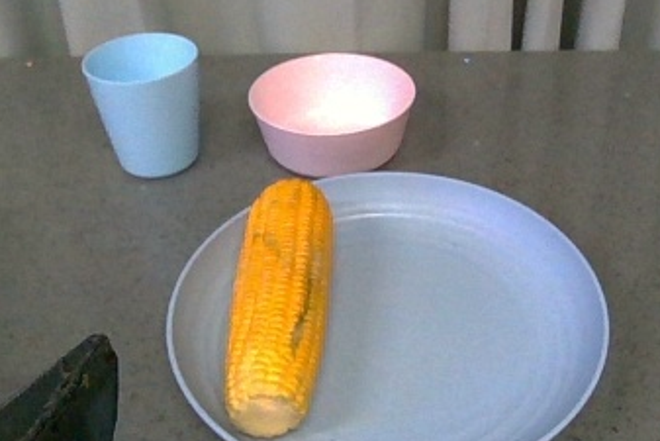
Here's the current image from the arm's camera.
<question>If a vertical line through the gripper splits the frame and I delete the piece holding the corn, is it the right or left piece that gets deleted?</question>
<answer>Left.</answer>
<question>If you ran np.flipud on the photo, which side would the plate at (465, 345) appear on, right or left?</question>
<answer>Right.</answer>
